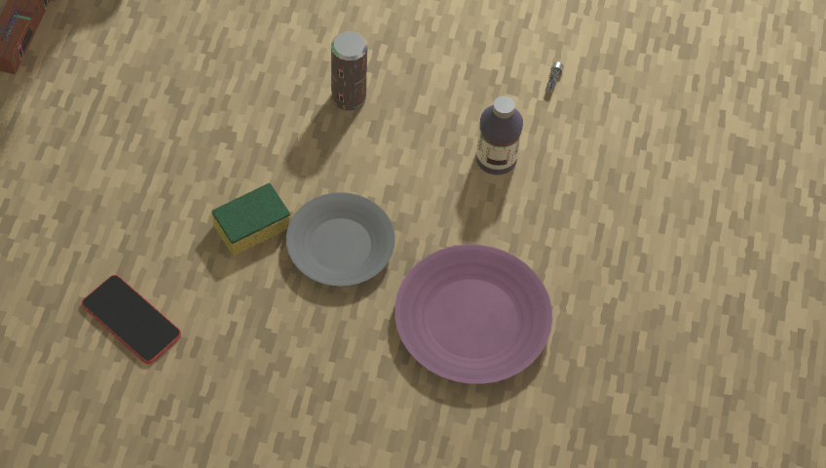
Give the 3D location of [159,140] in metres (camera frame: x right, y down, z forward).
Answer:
(-0.379, -0.139, 2.453)

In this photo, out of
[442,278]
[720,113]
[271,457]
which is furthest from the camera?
[720,113]

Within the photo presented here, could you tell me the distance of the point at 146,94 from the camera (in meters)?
2.496

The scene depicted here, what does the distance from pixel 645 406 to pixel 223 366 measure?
1.914 ft

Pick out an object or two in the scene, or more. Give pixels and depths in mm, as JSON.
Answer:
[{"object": "phone", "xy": [131, 319], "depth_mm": 2288}]

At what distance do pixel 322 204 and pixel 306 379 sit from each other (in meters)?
0.276

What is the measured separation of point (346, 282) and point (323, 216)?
12.0 centimetres

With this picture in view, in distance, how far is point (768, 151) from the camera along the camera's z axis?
2.485 m

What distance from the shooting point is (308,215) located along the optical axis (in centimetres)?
237.9

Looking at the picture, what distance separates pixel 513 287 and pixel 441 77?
0.385 metres

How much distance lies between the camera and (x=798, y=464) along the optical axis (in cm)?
222.3

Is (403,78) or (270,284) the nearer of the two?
(270,284)

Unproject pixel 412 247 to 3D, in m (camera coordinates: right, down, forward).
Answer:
(-0.001, 0.019, 2.375)

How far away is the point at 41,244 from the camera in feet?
7.721

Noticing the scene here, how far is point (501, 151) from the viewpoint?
7.845 ft

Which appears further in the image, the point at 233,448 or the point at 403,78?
the point at 403,78

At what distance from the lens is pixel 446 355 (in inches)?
89.74

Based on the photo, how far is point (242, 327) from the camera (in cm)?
229.7
